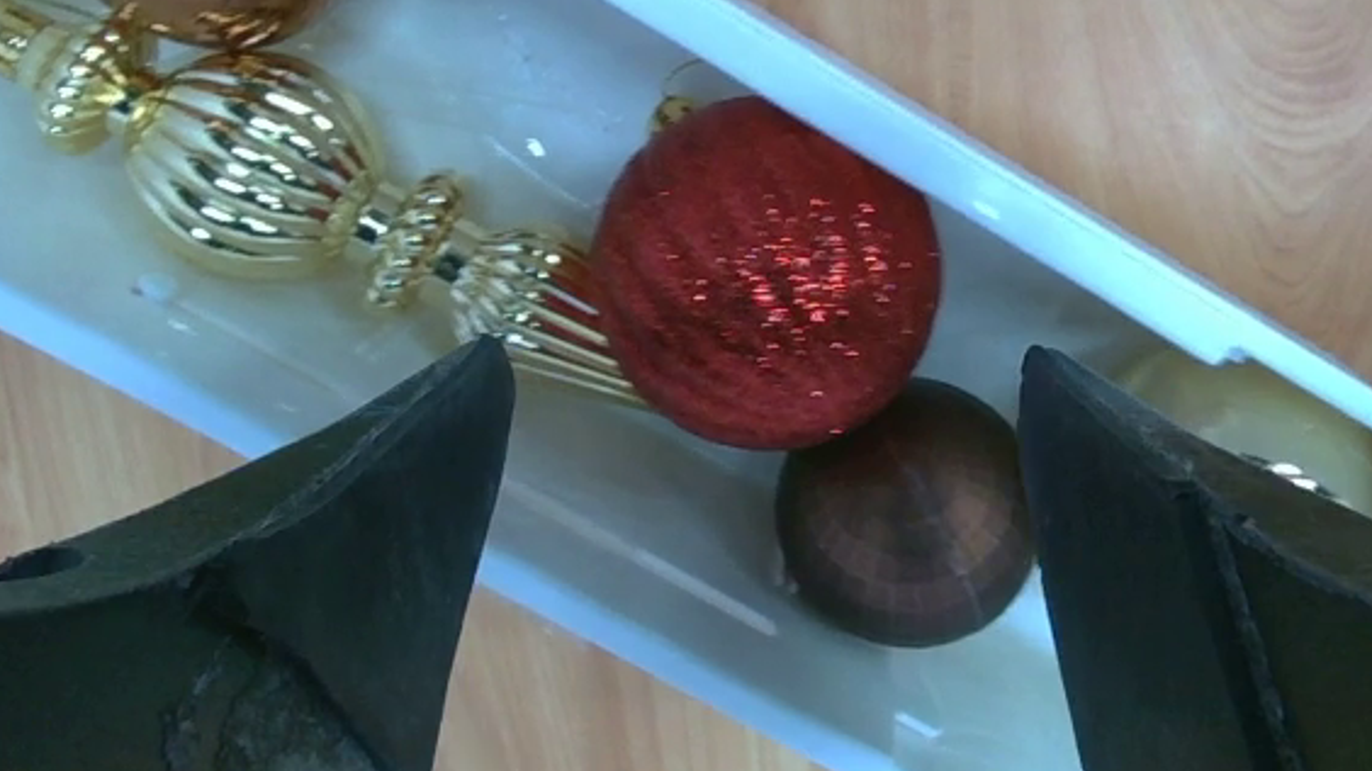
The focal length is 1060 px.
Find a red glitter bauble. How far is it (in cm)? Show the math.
Pixel: (769, 276)
Edge pixels: (611, 194), (908, 375)
Apparent size = √((908 − 611)² + (375 − 194)²) = 348 px
Physical size ≈ 5.5 cm
Depth = focal length × physical size ÷ apparent size = 1060 × 5.5 ÷ 348 = 16.8 cm
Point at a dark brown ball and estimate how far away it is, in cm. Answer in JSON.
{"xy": [898, 507], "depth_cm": 17.7}
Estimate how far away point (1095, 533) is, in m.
0.115
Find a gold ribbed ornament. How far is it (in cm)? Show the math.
Pixel: (254, 159)
Edge pixels: (271, 280), (333, 83)
Apparent size = √((333 − 271)² + (280 − 83)²) = 207 px
Physical size ≈ 3.5 cm
Depth = focal length × physical size ÷ apparent size = 1060 × 3.5 ÷ 207 = 17.9 cm
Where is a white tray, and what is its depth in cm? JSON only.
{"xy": [526, 20], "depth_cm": 19.6}
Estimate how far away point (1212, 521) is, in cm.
8.8
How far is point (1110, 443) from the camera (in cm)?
11.1
